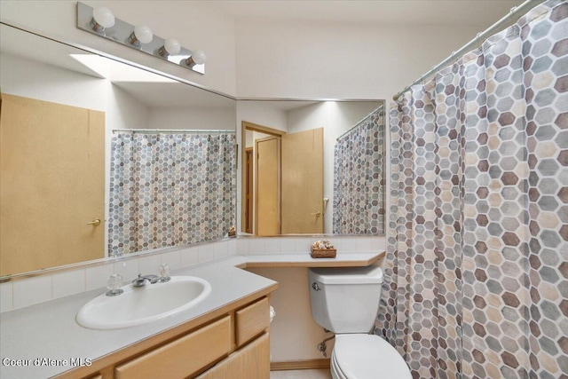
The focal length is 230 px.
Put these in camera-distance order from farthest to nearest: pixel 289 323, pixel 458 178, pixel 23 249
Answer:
pixel 289 323 → pixel 458 178 → pixel 23 249

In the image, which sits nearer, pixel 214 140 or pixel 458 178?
pixel 458 178

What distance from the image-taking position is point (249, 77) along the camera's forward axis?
5.27ft

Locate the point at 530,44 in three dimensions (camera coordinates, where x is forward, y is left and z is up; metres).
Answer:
(0.79, -0.85, 0.50)

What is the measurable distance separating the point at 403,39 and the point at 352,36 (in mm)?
376

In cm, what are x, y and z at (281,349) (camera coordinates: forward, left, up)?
(165, 2, -115)

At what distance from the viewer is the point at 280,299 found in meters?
1.66

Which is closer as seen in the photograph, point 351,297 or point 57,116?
point 57,116

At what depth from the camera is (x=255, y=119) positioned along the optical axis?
62.9 inches

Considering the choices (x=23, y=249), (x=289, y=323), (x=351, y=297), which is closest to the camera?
(x=23, y=249)

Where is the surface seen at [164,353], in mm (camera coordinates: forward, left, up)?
(706, 368, -506)

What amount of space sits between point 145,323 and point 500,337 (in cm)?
129

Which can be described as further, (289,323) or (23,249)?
(289,323)

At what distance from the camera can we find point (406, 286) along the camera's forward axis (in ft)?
4.75

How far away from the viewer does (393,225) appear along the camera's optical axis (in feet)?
5.24

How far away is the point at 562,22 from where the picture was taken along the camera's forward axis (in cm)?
72

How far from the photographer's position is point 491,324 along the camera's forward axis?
0.91m

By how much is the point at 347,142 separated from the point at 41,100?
158cm

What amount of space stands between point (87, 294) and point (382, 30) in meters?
2.32

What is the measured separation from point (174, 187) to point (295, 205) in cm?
78

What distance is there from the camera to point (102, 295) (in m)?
0.92

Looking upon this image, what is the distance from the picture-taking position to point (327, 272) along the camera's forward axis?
1.50 meters

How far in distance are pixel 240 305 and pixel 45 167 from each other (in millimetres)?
932
